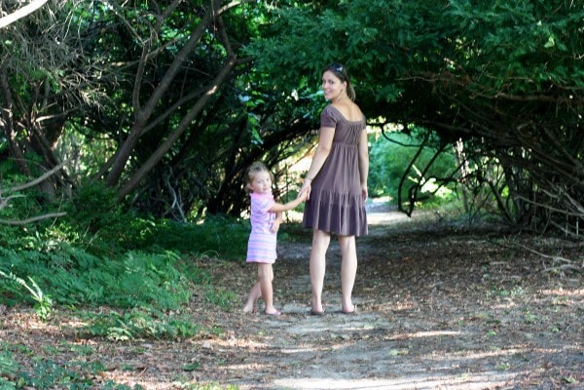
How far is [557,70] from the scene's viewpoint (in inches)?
441

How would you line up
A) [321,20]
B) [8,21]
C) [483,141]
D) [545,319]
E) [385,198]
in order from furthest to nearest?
[385,198], [483,141], [321,20], [545,319], [8,21]

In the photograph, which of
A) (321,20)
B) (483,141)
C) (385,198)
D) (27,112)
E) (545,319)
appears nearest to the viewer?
(545,319)

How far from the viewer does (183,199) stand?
2377 centimetres

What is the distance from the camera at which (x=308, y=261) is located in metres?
18.0

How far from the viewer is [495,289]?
12527 millimetres

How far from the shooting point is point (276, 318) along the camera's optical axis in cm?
1141

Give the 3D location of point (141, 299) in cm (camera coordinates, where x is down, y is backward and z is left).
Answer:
(79, -1089, 114)

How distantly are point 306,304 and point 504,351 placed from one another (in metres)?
4.05

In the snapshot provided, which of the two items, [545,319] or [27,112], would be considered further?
[27,112]

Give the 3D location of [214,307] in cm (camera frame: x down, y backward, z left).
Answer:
(93, -1181, 64)

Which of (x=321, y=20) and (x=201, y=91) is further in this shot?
(x=201, y=91)

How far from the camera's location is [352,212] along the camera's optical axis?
11.6m

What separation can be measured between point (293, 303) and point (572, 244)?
4479 millimetres

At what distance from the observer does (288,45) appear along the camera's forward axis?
42.3 ft

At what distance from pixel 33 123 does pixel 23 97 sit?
0.83 metres

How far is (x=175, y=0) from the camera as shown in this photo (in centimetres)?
1508

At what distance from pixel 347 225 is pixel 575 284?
214 cm

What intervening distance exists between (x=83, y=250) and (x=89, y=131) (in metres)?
9.65

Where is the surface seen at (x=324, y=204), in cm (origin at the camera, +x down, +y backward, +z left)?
(7, -1145, -26)

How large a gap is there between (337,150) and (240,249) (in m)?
6.03

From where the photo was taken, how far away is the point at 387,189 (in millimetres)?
47251

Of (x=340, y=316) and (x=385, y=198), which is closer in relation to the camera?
(x=340, y=316)
